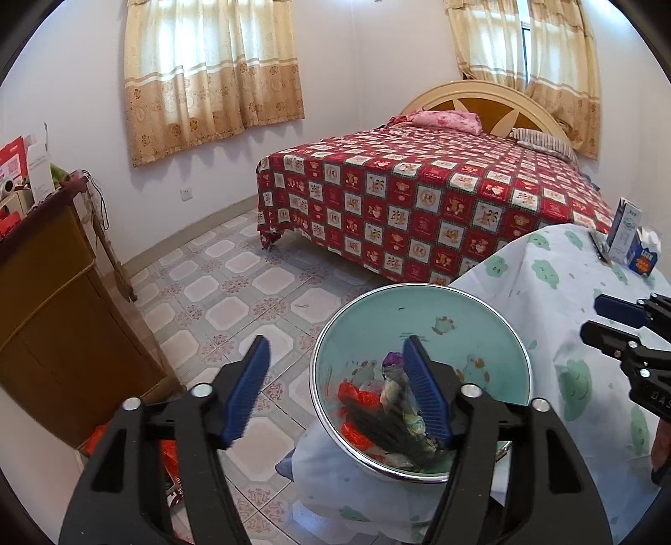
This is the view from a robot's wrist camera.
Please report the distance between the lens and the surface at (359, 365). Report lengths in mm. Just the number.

344

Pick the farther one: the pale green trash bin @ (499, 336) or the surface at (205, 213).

surface at (205, 213)

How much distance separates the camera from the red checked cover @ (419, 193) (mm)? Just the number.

750

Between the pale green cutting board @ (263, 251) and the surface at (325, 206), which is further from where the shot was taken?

not in frame

